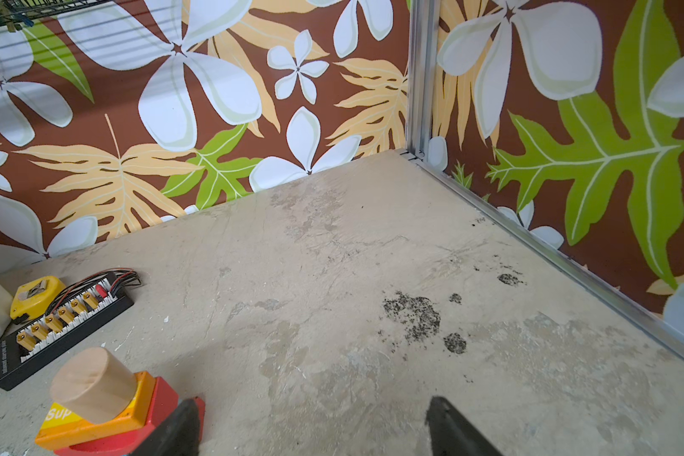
If I wanted my jaws lined up with the orange block, how far would I slide sideways? Answer in a sentence.
The side offset from the fingertips to the orange block works out to 14.1 centimetres left.
How far ahead along the tool axis is the orange block from the TCP? Answer in a sentence.
Along where the gripper points, the separation between its tips and the orange block is 4.3 centimetres.
Could you tell me how far to the left or right the tan cylinder at <94, 385> is from the fingers? Answer in a sentence.
The TCP must translate sideways to align with the tan cylinder at <94, 385>, by 11.1 centimetres left.
How far in front of the tool tip does the tan cylinder at <94, 385> sit along the approach axis, ignoring sideways offset? Answer in a sentence.
Counting only the direction the gripper points, the tan cylinder at <94, 385> is ahead of the jaw tips by 4.3 centimetres.
From the wrist camera, does the black connector board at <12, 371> show up left or right of the gripper? Answer in a sentence.
To center on the black connector board, the arm must translate left.
How far does the arm still need to advance before the fingertips are even with the black connector board? Answer in a sentence.
The approach-axis offset between the TCP and the black connector board is 15.6 centimetres.
Up or down, going by the wrist camera, to point the end effector at the orange block? Answer in a sentence.
For pointing at the orange block, the required shift in the wrist image is down.
